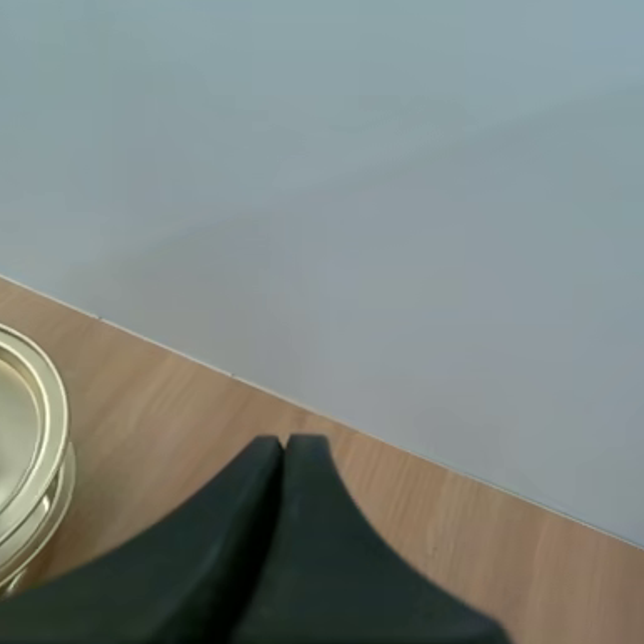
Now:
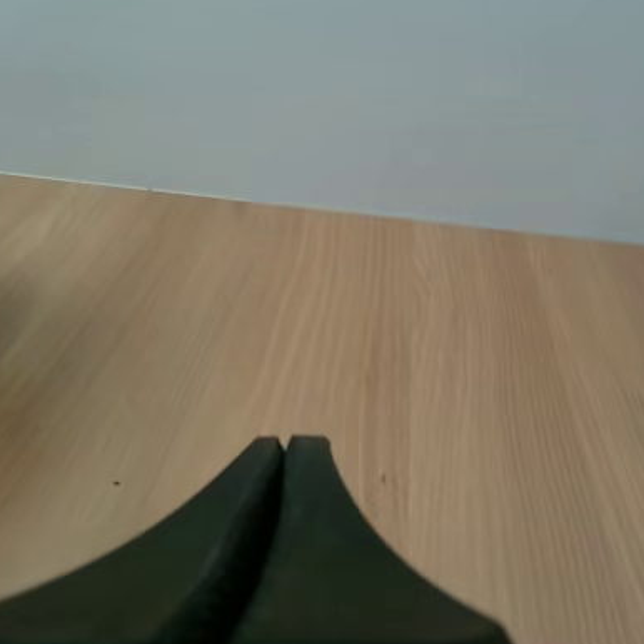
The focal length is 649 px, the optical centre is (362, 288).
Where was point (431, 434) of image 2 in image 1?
out of view
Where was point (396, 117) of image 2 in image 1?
[445, 397]
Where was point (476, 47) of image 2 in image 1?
[525, 374]
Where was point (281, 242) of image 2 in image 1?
hidden
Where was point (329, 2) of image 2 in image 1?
[400, 307]
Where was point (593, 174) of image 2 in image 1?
[618, 489]
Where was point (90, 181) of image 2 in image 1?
[187, 354]
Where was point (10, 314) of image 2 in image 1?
[88, 521]
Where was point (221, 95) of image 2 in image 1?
[299, 337]
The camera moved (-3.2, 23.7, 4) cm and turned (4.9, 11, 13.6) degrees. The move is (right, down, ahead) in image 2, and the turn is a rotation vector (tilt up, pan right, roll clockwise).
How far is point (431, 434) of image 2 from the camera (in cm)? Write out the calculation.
In image 1: out of view, so can't triangulate
Depth by eye ≈ 30.7 cm
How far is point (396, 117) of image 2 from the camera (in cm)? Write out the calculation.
In image 1: (445, 397)
Lens distortion: small
Without the rotation = (445, 397) rotated by (-4.9, -11, -13.6) degrees = (351, 445)
Shift in y = 445 − 117 = 328 px
Pixels from centre = 445 − 288 = 157 px
Depth = (focal length × move down − pixels from centre × move ahead) / shift = (649 × 23.7 − 157 × 4) / 328 = (15381.3 − 628) / 328 = 14753.3 / 328 = 45.0 cm
